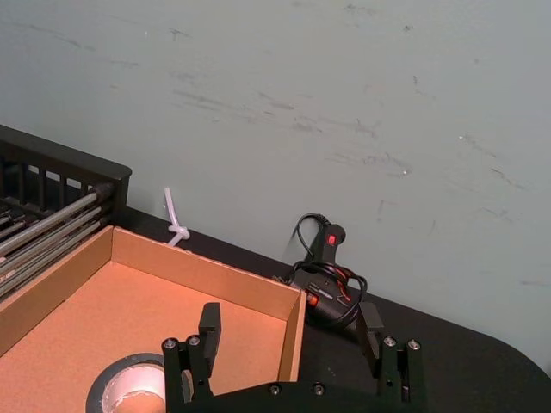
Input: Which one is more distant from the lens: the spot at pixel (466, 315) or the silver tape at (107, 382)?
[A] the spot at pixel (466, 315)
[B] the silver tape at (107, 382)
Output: [A]
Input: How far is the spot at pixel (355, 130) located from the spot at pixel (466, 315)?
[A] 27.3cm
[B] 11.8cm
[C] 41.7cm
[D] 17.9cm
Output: [A]
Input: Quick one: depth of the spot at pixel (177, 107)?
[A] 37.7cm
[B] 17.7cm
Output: [A]
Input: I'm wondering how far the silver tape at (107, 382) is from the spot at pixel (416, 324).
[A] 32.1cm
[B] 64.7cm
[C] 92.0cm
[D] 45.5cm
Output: [A]
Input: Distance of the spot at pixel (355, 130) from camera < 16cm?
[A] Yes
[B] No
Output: [B]
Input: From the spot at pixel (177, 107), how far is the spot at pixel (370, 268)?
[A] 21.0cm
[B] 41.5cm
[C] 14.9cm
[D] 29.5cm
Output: [D]
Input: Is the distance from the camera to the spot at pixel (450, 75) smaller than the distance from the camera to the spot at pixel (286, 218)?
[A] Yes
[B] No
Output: [A]
